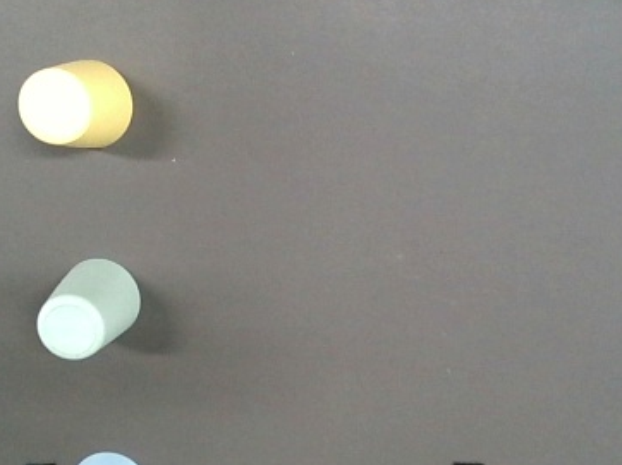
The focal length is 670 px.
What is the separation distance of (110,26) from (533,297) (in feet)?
1.47

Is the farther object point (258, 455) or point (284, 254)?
point (258, 455)

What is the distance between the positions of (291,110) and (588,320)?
1.110 ft

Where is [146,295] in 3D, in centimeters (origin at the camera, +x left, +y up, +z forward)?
(15.4, -6.0, 61.6)

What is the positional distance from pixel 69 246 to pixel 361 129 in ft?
0.94

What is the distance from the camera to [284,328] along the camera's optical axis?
0.62m

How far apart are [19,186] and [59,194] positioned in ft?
0.12

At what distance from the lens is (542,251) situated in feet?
2.01

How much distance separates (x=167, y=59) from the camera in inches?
22.51

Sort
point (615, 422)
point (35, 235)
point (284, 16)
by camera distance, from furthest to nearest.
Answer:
point (615, 422), point (35, 235), point (284, 16)

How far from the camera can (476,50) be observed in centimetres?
57.5

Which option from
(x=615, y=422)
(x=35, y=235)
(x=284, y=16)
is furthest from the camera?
(x=615, y=422)

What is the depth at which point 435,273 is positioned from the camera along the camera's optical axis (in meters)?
0.62

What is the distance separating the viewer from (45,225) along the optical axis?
600 mm

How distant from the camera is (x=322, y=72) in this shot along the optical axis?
22.70 inches

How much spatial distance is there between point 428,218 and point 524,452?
0.26 m

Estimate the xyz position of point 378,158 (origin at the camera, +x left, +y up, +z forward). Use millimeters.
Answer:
(-59, 65, 593)

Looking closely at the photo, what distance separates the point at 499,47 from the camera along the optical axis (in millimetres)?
575

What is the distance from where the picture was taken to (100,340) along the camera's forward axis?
21.04 inches

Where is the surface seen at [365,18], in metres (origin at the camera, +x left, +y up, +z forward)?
(-0.045, 0.181, 0.568)

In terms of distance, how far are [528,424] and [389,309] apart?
0.18 meters

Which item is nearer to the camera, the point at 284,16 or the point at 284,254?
the point at 284,16

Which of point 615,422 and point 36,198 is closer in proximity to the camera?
point 36,198
